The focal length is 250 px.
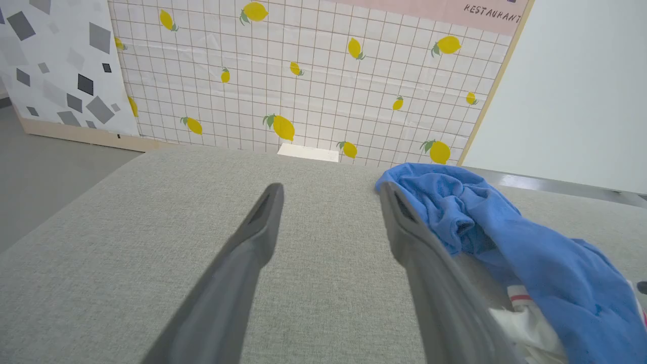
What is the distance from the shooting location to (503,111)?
1022 millimetres

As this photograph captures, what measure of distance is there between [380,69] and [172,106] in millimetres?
747

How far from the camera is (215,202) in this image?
0.29m

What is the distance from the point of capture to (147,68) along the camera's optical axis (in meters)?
0.83

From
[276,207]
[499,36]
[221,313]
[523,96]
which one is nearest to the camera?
[221,313]

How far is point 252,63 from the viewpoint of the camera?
80.2 cm

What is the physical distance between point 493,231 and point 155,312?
0.29m

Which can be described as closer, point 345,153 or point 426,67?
point 426,67

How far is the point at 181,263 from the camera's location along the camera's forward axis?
0.22 meters

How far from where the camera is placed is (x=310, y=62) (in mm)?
793

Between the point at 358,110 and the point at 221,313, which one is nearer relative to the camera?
the point at 221,313

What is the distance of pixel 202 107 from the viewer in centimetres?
89.2

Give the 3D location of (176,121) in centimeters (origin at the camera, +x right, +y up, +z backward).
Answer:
(-54.9, 19.3, -92.6)

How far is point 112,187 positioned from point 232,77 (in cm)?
61.8

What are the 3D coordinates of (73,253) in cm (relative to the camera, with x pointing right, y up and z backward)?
(-23.3, -7.6, -22.0)

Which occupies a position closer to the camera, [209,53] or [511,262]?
[511,262]

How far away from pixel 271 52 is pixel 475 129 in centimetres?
75.0

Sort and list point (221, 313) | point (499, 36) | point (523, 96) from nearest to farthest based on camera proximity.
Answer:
point (221, 313) → point (499, 36) → point (523, 96)

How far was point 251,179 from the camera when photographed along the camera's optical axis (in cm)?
34.4

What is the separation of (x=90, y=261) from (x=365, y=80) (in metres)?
0.79

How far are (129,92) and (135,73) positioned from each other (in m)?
0.08

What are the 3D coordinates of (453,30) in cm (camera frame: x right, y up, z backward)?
(39.1, 42.4, -72.5)

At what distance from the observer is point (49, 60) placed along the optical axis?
82.3 cm
